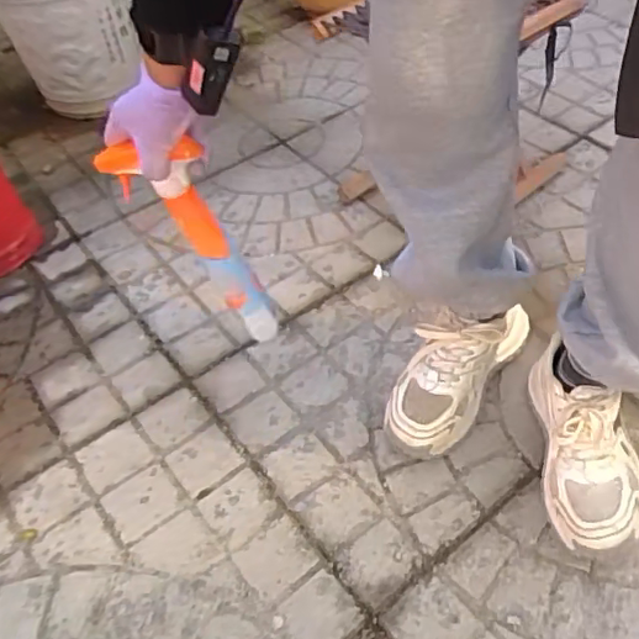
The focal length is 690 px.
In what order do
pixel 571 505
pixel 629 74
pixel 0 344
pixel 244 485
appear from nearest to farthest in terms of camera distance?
pixel 629 74 < pixel 571 505 < pixel 244 485 < pixel 0 344

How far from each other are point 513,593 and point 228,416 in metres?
0.407

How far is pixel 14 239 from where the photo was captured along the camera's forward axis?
1.224m

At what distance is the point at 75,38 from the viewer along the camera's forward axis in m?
1.394

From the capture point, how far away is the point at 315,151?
1310 millimetres

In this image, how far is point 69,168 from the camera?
1372 mm

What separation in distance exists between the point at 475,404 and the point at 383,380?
13.5cm

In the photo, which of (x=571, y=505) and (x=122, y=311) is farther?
(x=122, y=311)

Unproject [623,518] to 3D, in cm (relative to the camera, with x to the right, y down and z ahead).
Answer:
(30.8, 20.2, 66.6)

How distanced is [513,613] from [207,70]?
574 mm

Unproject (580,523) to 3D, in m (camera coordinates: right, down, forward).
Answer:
(0.265, 0.206, 0.674)

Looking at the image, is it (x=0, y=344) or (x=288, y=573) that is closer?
(x=288, y=573)

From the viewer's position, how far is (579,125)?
4.065 ft

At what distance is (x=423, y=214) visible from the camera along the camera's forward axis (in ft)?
2.044

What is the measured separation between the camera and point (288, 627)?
0.721 m

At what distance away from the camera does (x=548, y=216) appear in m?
1.115

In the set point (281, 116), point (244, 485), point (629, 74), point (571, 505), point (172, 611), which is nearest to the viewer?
point (629, 74)

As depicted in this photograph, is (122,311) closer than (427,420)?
No

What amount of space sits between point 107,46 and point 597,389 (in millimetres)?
1183

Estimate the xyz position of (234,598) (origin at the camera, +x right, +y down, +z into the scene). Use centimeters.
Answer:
(-8.1, 28.6, 75.2)

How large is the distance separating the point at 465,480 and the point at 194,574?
1.009 ft

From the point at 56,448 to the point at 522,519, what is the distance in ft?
1.869

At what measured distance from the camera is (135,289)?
109.4 centimetres
